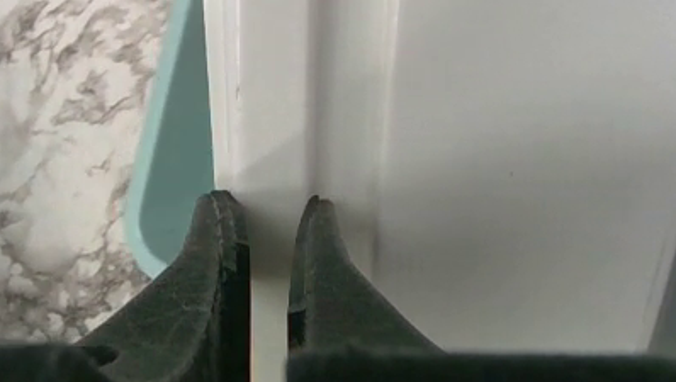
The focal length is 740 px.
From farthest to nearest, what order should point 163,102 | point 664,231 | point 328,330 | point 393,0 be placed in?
point 163,102 → point 664,231 → point 393,0 → point 328,330

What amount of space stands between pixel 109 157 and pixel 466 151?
1.567 ft

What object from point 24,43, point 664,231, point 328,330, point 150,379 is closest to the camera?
point 150,379

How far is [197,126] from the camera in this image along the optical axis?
14.95 inches

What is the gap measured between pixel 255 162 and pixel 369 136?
23mm

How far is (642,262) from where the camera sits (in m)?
0.157

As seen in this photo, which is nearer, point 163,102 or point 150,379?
point 150,379

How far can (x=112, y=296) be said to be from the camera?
0.588 metres

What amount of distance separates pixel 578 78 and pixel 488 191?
1.09 inches

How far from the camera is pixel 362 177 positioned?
0.476 ft

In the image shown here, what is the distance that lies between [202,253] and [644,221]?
9.3 cm

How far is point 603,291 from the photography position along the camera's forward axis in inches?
6.29

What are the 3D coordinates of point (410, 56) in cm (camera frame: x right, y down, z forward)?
(1.3, -2.5, 13.6)

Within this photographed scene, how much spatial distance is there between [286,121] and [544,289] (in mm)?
67

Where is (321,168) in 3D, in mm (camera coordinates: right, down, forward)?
(-3, -4, 140)

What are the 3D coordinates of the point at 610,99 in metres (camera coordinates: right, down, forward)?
(0.052, -0.018, 0.141)

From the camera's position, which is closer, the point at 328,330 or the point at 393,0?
the point at 328,330

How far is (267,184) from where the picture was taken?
0.137 metres

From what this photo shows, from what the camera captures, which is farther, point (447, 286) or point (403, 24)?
point (447, 286)

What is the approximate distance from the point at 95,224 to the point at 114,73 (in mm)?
123

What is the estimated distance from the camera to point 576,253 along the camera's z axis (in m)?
0.155

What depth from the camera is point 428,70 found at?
137 mm

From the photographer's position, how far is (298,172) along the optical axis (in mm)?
136
